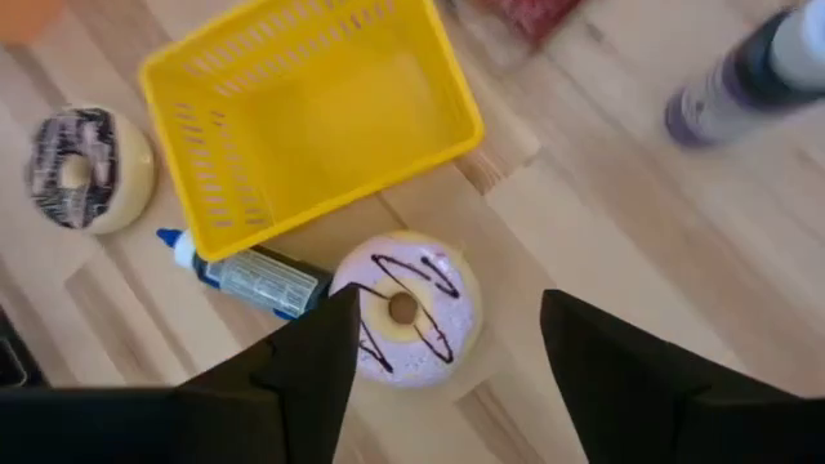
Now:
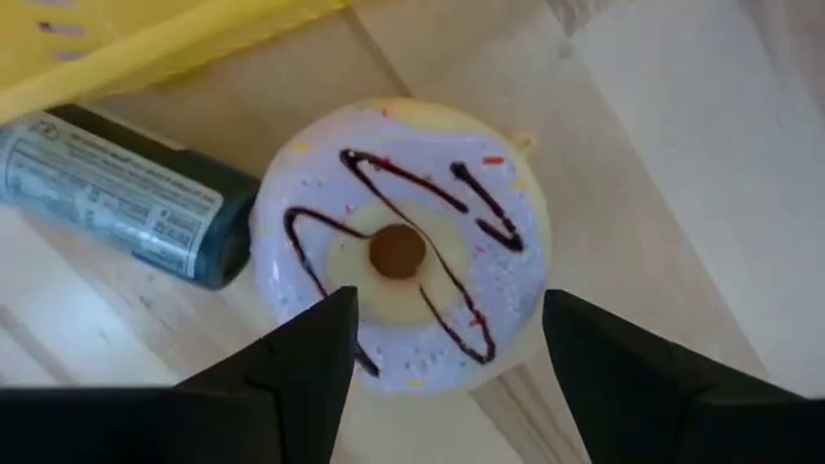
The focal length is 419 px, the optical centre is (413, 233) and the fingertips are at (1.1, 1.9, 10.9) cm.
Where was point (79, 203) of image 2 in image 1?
[255, 285]
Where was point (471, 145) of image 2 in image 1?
[429, 248]
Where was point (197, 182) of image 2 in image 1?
[306, 273]
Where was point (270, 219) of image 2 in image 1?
[338, 289]
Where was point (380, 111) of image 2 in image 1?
[388, 236]
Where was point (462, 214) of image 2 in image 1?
[428, 281]
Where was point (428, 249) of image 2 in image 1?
[417, 304]
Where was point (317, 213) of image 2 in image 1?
[361, 285]
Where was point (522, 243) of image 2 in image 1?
[458, 294]
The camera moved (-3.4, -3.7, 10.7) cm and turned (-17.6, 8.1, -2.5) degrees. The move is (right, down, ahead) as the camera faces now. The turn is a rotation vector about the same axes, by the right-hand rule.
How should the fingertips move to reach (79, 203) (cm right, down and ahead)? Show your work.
In image 1: (255, 285)
Lens distortion: small
Corrected for the turn = (255, 285) rotated by (17.6, -8.1, 2.5) degrees = (181, 145)
Parallax in x = 181 - 79 = 102 px
Pixels from centre = 181 - 413 = -232 px
Depth = (focal length * move right - pixels from centre * move ahead) / parallax = (419 * (-3.4) - (-232) * 10.7) / 102 = (-1424.6 - (-2482.4)) / 102 = 1057.8 / 102 = 10.4 cm
Right of the camera = (x - centre x) * depth / focal length = (79 - 413) * 10.4 / 419 = -8.3 cm
Down from the camera = (y - centre y) * depth / focal length = (203 - 233) * 10.4 / 419 = -0.7 cm
Offset = (right, down, depth) - fingertips = (-8.3, -0.7, 10.4) - (1.1, 1.9, 10.9) = (-9.4, -2.6, -0.5) cm
If I closed now, would that point be between the fingertips? no
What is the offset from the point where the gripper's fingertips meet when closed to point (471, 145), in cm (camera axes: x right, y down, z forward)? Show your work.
In image 1: (429, 248)
Lens distortion: small
Corrected for the turn = (429, 248) rotated by (17.6, -8.1, 2.5) degrees = (371, 115)
Parallax in x = 371 - 471 = -100 px
Pixels from centre = 371 - 413 = -42 px
Depth = (focal length * move right - pixels from centre * move ahead) / parallax = (419 * (-3.4) - (-42) * 10.7) / (-100) = (-1424.6 - (-449.4)) / (-100) = -975.2 / (-100) = 9.8 cm
Right of the camera = (x - centre x) * depth / focal length = (471 - 413) * 9.8 / 419 = 1.4 cm
Down from the camera = (y - centre y) * depth / focal length = (145 - 233) * 9.8 / 419 = -2.1 cm
Offset = (right, down, depth) - fingertips = (1.4, -2.1, 9.8) - (1.1, 1.9, 10.9) = (0.3, -4.0, -1.1) cm
If I closed now, would that point be between the fingertips? no
